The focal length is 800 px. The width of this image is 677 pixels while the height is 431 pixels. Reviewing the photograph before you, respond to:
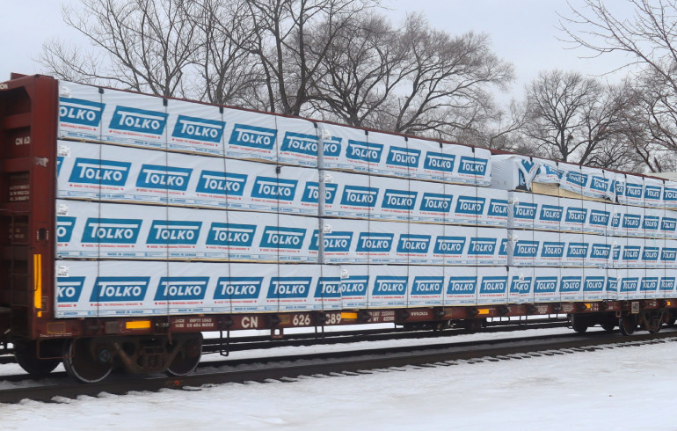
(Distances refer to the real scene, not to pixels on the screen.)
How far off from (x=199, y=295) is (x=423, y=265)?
14.7ft

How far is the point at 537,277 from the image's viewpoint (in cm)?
1593

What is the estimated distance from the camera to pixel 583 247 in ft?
56.1

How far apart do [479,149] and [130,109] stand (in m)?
7.25

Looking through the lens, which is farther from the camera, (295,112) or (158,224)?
(295,112)

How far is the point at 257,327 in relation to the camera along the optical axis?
1154 centimetres

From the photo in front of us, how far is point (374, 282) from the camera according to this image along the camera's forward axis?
13.0 m

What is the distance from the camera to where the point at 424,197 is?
13807 millimetres

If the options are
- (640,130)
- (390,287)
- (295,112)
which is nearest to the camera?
(640,130)

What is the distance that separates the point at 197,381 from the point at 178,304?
1.14m

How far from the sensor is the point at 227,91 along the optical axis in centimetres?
3415

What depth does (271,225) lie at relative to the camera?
1166 cm

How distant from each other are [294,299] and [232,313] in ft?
3.74

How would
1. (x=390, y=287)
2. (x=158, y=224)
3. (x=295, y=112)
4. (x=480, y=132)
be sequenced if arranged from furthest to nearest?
1. (x=480, y=132)
2. (x=295, y=112)
3. (x=390, y=287)
4. (x=158, y=224)

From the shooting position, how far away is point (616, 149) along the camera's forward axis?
200 ft

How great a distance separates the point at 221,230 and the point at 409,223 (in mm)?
3742

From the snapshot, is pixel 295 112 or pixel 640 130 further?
pixel 295 112

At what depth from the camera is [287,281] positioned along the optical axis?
39.0 ft

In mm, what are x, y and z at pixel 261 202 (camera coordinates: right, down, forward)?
(-1117, -185, 11549)

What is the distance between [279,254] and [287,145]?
163 centimetres

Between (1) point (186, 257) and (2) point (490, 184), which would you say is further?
(2) point (490, 184)

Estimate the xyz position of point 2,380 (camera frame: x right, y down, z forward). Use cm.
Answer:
(-451, 222, 1055)

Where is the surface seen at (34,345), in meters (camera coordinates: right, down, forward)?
(-3.96, 1.69, 10.25)
